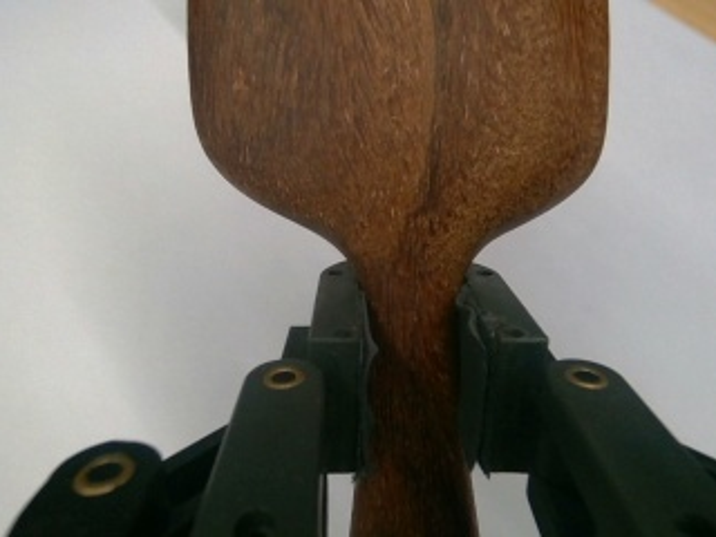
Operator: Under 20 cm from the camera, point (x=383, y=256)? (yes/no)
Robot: yes
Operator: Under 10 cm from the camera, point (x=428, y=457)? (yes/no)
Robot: yes
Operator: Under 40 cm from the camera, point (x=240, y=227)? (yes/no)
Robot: yes
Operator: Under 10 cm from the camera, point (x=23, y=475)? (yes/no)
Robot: no
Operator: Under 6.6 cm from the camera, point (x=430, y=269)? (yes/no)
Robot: no
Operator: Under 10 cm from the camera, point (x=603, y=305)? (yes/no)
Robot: no
